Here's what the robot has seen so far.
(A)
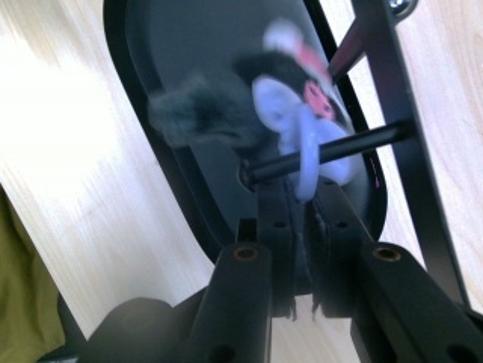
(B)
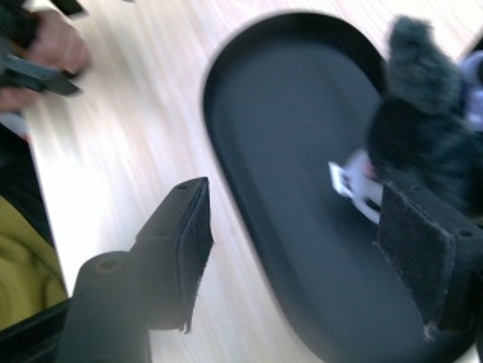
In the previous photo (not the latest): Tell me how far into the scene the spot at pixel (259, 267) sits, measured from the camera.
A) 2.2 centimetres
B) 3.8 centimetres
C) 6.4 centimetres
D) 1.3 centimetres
C
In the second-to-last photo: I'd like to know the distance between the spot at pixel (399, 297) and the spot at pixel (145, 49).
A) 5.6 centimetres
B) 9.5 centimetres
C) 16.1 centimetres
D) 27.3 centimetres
D
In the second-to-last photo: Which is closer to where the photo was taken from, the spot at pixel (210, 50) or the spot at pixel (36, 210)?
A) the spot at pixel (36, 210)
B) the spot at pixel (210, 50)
B
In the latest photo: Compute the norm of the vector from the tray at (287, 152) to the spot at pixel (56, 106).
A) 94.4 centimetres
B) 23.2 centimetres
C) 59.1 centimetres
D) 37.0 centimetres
B
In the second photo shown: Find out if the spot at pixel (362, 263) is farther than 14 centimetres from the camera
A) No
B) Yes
B
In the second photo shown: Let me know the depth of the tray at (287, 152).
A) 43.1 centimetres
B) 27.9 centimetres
B
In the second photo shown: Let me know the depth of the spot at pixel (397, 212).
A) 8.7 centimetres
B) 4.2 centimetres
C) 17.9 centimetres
A
